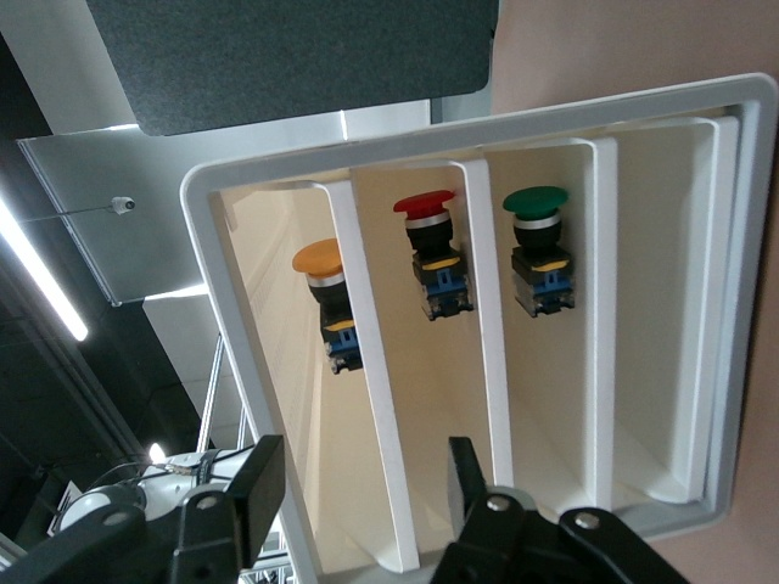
In real life, the green-capped button at (533, 203) is about 0.036 metres long.
